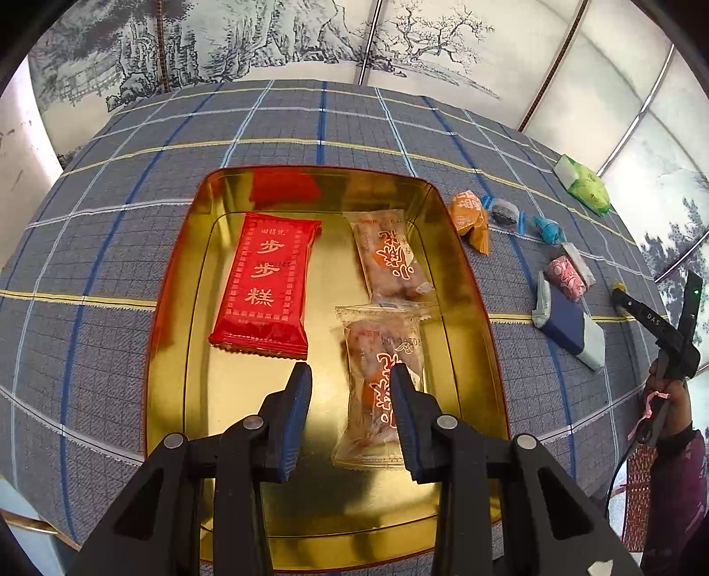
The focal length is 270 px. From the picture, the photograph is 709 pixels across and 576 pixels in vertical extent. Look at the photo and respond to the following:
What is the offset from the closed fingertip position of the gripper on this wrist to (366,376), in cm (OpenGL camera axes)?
(0.7, -0.6, -1.2)

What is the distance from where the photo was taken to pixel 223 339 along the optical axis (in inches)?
5.97

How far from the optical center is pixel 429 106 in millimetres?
424

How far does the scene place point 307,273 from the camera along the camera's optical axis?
0.635 ft

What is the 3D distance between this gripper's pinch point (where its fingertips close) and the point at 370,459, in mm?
57

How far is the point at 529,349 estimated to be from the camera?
19.9cm

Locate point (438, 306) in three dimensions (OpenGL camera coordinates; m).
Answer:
(0.063, -0.004, -0.193)

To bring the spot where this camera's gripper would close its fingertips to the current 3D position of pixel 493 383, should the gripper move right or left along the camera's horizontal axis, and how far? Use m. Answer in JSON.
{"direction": "right", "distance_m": 0.078}

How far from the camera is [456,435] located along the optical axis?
0.227ft

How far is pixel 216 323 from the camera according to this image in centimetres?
15.4

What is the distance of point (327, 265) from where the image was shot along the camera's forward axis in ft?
0.66

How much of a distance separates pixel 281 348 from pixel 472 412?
12.5 cm

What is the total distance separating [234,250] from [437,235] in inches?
6.09

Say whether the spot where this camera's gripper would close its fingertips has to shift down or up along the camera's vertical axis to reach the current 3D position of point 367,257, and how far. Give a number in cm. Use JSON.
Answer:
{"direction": "up", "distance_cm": 6.6}

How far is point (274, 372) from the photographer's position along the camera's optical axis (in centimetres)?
15.8

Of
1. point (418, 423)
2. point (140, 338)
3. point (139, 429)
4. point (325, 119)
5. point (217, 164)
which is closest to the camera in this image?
point (418, 423)

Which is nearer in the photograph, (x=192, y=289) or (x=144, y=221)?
(x=192, y=289)

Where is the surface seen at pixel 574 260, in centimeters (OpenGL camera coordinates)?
(25.7, 4.8, -23.5)

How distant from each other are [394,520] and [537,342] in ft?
0.62

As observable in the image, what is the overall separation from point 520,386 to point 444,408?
0.246 feet

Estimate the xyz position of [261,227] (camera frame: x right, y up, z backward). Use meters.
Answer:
(-0.067, 0.054, -0.188)

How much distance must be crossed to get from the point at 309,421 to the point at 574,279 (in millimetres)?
289

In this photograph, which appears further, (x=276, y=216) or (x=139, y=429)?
(x=276, y=216)

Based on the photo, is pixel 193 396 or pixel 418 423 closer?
pixel 418 423

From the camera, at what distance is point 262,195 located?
19.2cm

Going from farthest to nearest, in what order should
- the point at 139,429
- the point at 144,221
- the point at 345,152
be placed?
the point at 345,152, the point at 144,221, the point at 139,429

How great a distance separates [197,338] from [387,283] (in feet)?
0.43
